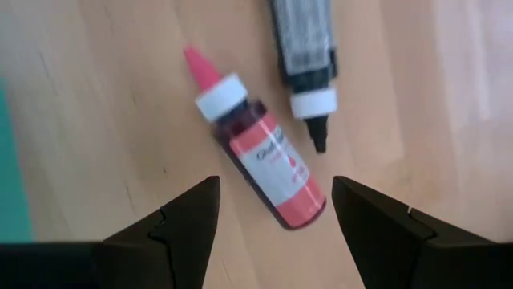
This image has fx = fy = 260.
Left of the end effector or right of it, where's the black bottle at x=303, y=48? Right.
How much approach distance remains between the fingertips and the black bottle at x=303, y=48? Approximately 2 in.
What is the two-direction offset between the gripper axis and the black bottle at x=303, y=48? Right by 1 in and up by 2 in.
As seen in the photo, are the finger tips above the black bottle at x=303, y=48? No.
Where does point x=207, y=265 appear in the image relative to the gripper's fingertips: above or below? Below.
